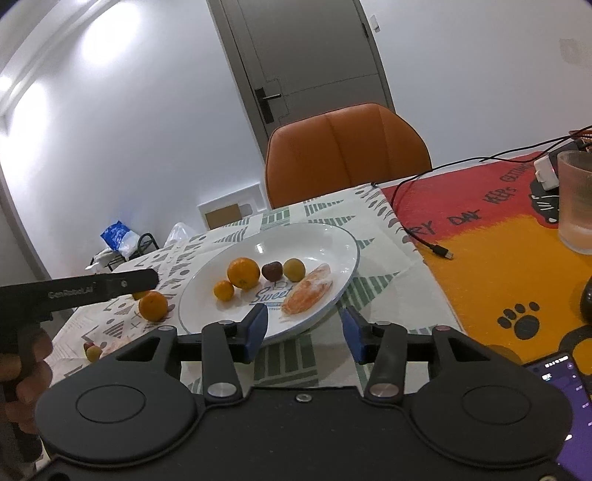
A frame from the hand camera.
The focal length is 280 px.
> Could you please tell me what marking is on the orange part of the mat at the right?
A black paw print
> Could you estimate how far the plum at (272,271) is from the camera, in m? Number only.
0.32
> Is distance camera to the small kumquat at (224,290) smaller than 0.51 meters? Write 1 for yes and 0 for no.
1
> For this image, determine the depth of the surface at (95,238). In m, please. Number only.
1.84
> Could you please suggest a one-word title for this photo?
Robotics
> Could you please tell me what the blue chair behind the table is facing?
The chair is orange-brown, not blue; it faces the table.
